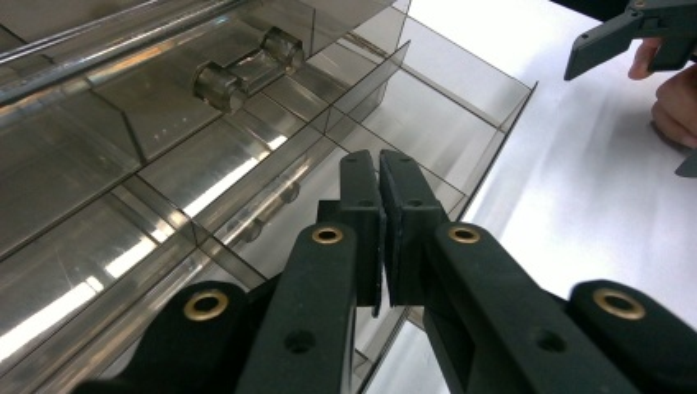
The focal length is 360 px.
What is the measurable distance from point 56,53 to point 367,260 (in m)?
0.075

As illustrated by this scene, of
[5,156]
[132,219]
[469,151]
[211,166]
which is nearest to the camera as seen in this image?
[5,156]

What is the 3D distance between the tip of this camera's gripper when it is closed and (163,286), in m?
0.087

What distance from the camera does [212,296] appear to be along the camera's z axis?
62mm

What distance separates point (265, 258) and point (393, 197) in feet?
0.299

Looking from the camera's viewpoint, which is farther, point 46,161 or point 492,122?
point 492,122

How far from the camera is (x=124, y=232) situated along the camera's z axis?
6.08 inches

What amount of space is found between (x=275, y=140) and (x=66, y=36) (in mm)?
134

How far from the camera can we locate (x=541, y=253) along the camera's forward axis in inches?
7.38

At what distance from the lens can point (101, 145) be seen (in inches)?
3.16

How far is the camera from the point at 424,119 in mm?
237

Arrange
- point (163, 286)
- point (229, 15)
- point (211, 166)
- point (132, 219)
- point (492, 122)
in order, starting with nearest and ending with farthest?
point (229, 15) → point (163, 286) → point (132, 219) → point (211, 166) → point (492, 122)

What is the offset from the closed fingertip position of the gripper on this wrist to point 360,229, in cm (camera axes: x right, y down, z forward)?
(-0.7, 0.6, -2.6)

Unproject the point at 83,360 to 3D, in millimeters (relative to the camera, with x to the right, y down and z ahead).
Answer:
(-86, 53, 115)

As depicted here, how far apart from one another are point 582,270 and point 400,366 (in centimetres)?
11.4

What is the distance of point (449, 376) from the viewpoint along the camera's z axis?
7.1cm

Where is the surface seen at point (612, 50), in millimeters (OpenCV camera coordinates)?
(152, -85, 204)

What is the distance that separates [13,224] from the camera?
0.073 m

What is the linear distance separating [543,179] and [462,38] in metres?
0.158

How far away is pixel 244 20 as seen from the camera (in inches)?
3.71

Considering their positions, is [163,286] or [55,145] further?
[163,286]

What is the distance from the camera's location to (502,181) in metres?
0.214

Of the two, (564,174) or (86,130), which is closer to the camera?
(86,130)

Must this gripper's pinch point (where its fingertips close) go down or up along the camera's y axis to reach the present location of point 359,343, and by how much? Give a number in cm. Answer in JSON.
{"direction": "down", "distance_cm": 5.8}

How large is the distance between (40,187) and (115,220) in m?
0.092

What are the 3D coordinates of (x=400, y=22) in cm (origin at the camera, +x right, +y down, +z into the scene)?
(2.7, -9.3, 18.9)

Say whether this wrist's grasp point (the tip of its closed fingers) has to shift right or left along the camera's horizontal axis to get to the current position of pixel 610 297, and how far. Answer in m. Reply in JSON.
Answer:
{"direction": "right", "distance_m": 0.035}
